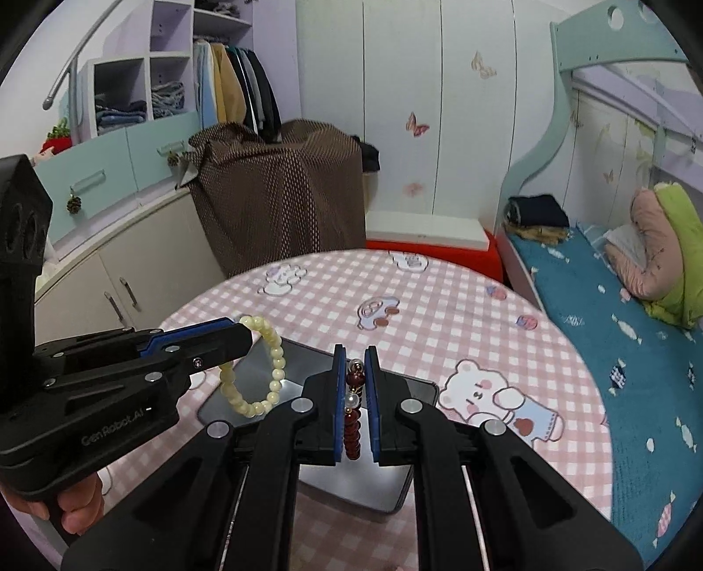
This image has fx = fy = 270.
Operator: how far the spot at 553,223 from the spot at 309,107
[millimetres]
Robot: 1391
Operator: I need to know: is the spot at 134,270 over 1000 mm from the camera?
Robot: nope
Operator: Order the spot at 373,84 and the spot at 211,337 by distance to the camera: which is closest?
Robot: spot at 211,337
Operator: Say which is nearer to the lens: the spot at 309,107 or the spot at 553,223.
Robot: spot at 553,223
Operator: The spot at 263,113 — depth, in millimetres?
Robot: 1081
